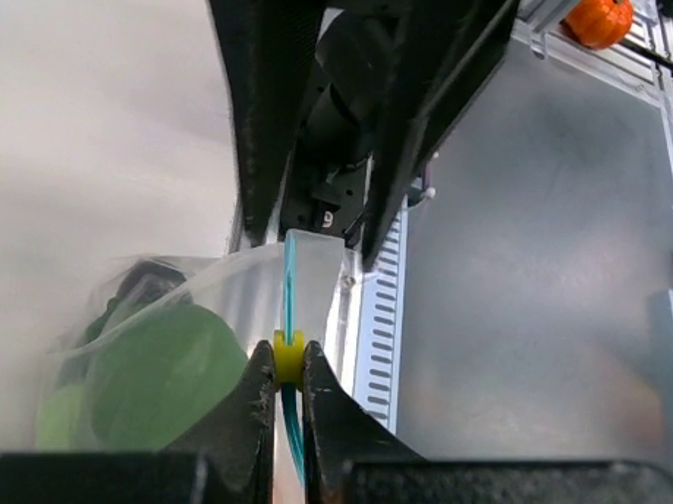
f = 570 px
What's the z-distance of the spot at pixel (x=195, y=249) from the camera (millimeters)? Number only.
428
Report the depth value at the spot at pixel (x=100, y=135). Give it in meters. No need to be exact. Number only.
0.43
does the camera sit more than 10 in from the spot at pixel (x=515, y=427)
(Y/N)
Y
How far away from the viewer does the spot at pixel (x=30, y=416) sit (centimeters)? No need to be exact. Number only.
33
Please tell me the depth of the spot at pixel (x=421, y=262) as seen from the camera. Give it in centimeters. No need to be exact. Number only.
52
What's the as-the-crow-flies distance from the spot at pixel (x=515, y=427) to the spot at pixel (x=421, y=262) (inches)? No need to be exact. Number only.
6
